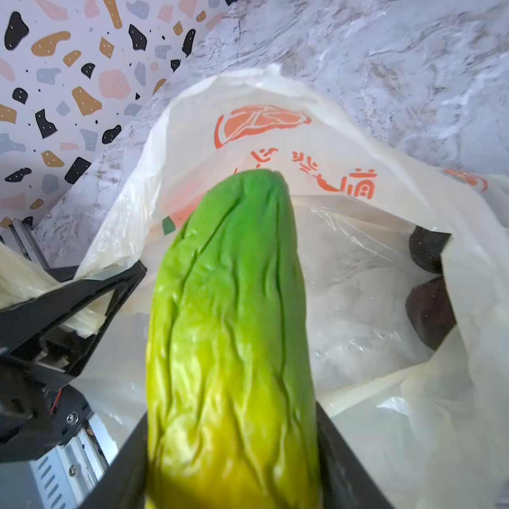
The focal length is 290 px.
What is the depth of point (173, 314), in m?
0.07
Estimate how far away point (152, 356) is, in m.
0.07
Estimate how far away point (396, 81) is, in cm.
36.8
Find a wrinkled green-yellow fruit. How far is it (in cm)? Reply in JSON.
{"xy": [230, 391], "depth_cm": 6.6}
